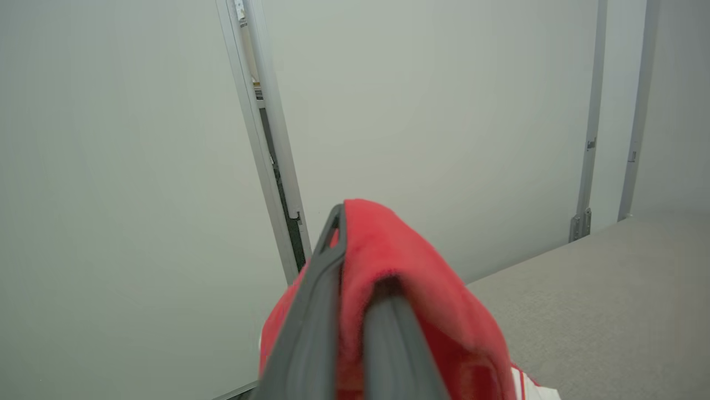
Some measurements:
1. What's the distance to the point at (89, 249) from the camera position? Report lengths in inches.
Around 19.3 in.
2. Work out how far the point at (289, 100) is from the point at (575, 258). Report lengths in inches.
Around 27.1 in.
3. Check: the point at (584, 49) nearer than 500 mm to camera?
No.
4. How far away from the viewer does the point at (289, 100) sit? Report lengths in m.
Around 0.552 m.
